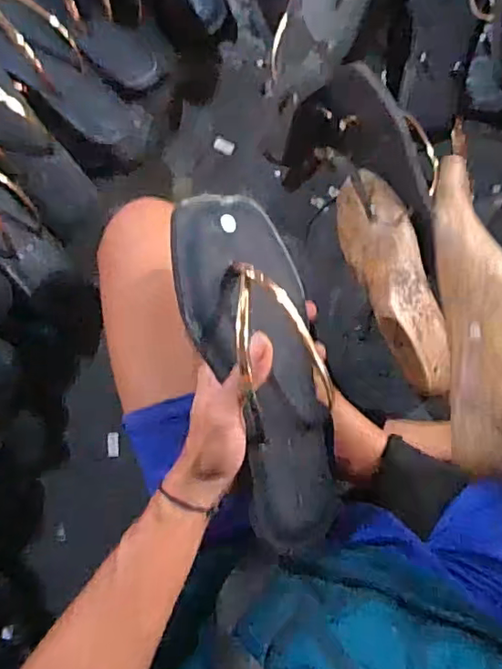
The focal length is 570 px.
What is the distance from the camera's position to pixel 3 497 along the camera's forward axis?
2.102 feet

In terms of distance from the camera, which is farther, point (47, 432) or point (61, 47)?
point (47, 432)

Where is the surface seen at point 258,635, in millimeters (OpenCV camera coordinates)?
(6, 202, 401)

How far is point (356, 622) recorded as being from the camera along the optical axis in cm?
40.7

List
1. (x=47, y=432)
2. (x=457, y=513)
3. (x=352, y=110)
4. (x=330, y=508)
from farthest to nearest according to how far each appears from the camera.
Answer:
1. (x=47, y=432)
2. (x=352, y=110)
3. (x=457, y=513)
4. (x=330, y=508)

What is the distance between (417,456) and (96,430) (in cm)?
35.9

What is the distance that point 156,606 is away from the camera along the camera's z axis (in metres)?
0.402

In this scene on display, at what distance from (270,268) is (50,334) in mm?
311

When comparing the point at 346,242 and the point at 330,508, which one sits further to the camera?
the point at 346,242

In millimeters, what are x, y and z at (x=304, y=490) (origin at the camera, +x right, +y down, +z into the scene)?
(40, 114, 429)

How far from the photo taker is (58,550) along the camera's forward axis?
66.4 cm

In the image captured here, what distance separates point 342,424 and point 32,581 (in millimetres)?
394

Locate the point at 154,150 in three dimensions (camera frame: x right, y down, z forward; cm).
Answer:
(-11.5, -22.2, 67.5)

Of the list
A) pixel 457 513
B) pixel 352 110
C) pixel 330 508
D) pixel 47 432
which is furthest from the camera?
pixel 47 432

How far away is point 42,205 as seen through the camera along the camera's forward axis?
0.591m

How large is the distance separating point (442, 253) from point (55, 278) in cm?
40.9

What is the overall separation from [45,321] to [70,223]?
10.9 cm

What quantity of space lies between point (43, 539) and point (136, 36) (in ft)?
1.926

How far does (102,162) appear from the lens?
25.76 inches

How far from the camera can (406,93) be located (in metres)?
0.619

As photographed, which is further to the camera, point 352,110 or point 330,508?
point 352,110

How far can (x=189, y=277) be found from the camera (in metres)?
0.404

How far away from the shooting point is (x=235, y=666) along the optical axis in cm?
38.5
